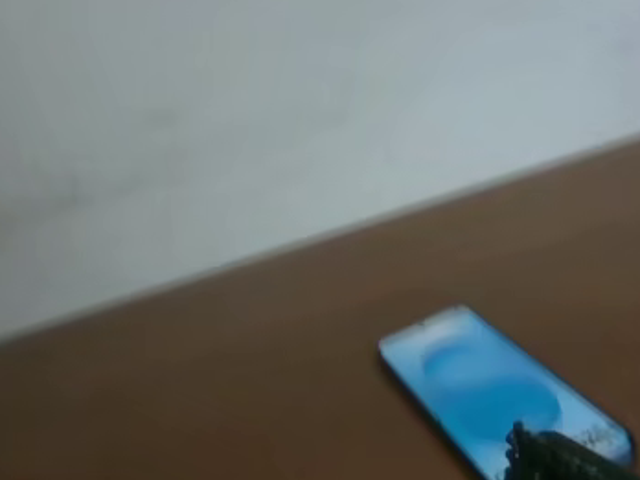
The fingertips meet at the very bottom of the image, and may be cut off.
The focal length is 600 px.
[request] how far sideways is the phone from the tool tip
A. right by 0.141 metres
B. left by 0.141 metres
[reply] A. right by 0.141 metres
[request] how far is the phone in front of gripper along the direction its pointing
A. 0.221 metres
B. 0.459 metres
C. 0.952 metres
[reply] A. 0.221 metres
